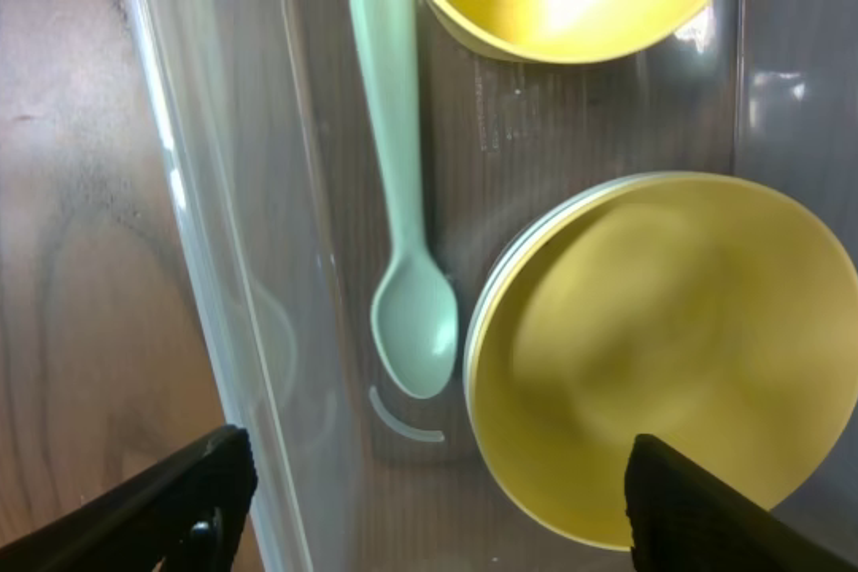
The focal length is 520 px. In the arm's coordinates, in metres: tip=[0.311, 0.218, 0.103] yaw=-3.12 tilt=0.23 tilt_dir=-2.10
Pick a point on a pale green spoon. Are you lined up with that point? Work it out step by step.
Pale green spoon: pixel (413, 310)
Where the gripper would land: (398, 311)
Error right in the image ≈ 0.006 m
Error up in the image ≈ 0.000 m
Image right, in the arm's axes = (cos(yaw), sin(yaw)) = (cos(-3.12), sin(-3.12)) = (-1.000, -0.022)
Image up, in the arm's axes = (-sin(yaw), cos(yaw)) = (0.022, -1.000)
Move = error right × image right + error up × image up = 0.006 × (-1.000, -0.022) + 0.000 × (0.022, -1.000) = (-0.006, 0.000) m
Target = tip + move = (0.311, 0.218) + (-0.006, 0.000) = (0.305, 0.218) m
Distance to move = √((-0.006)² + 0.000²) = 0.006 m
Lined up (within 0.02 m)? 0.006 < 0.02, so yes
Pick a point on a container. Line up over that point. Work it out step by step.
Container: pixel (784, 92)
Where the gripper would land: (398, 311)
Error right in the image ≈ 0.147 m
Error up in the image ≈ 0.083 m
Image right, in the arm's axes = (cos(yaw), sin(yaw)) = (cos(-3.12), sin(-3.12)) = (-1.000, -0.022)
Image up, in the arm's axes = (-sin(yaw), cos(yaw)) = (0.022, -1.000)
Move = error right × image right + error up × image up = 0.147 × (-1.000, -0.022) + 0.083 × (0.022, -1.000) = (-0.145, -0.086) m
Target = tip + move = (0.311, 0.218) + (-0.145, -0.086) = (0.166, 0.132) m
Distance to move = √((-0.145)² + (-0.086)²) = 0.169 m
Lined up before the move (within 0.02 m)? 0.169 ≥ 0.02, so no
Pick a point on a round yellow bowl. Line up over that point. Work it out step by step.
Round yellow bowl: pixel (537, 30)
Where the gripper would land: (398, 311)
Error right in the image ≈ 0.048 m
Error up in the image ≈ 0.101 m
Image right, in the arm's axes = (cos(yaw), sin(yaw)) = (cos(-3.12), sin(-3.12)) = (-1.000, -0.022)
Image up, in the arm's axes = (-sin(yaw), cos(yaw)) = (0.022, -1.000)
Move = error right × image right + error up × image up = 0.048 × (-1.000, -0.022) + 0.101 × (0.022, -1.000) = (-0.046, -0.102) m
Target = tip + move = (0.311, 0.218) + (-0.046, -0.102) = (0.265, 0.116) m
Distance to move = √((-0.046)² + (-0.102)²) = 0.112 m
Lined up before the move (within 0.02 m)? 0.112 ≥ 0.02, so no
